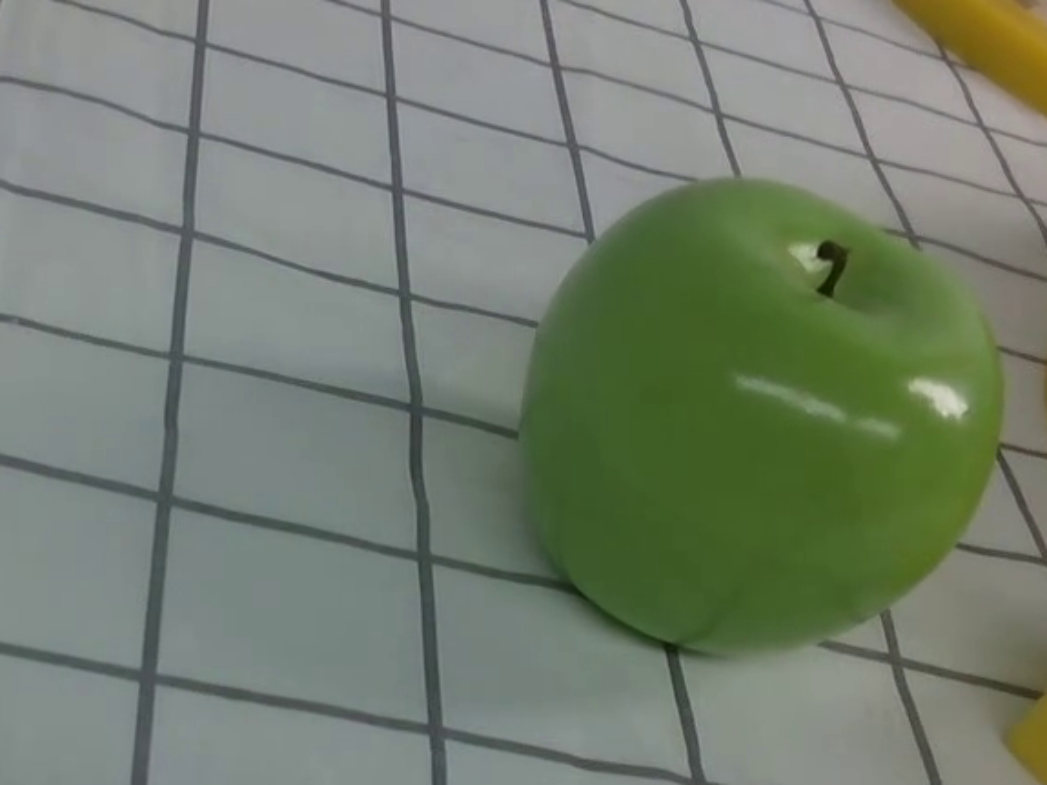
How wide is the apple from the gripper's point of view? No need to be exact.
~77 millimeters
